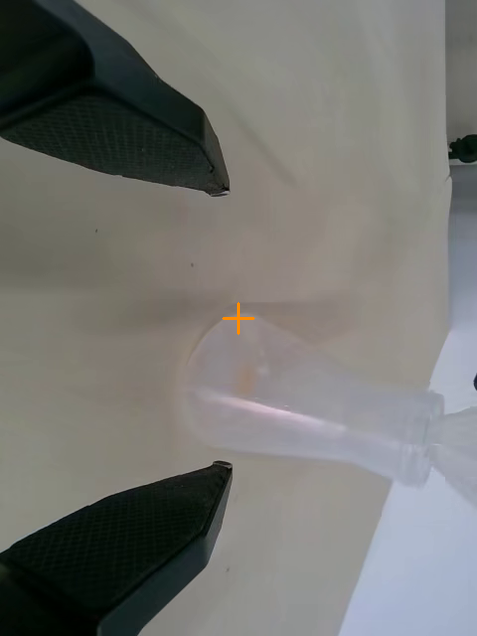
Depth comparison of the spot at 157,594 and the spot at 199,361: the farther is the spot at 199,361.
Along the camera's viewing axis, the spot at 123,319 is 178mm out.
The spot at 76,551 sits 67mm from the camera.
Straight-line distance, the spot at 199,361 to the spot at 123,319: 55mm.
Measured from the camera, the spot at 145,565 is 64mm away.
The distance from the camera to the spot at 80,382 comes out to 164mm.
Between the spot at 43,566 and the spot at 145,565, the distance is 17mm.
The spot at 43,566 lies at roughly 64mm from the camera.
